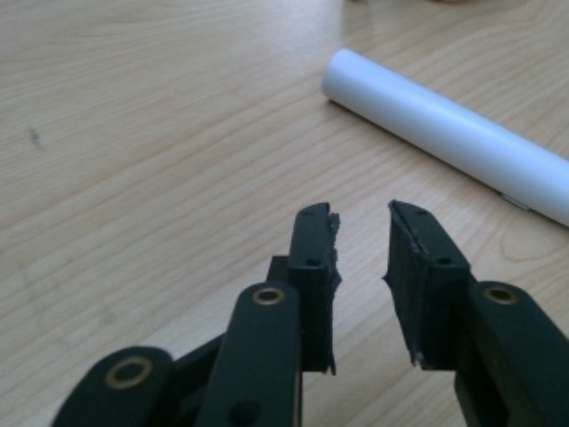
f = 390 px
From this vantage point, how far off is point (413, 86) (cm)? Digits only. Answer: 17.2
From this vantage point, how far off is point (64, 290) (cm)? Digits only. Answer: 15.5
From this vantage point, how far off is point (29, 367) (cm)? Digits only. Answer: 14.2
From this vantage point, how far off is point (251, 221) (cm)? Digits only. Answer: 16.7
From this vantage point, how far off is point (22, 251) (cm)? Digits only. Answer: 16.5
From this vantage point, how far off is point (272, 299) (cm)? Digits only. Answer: 7.4
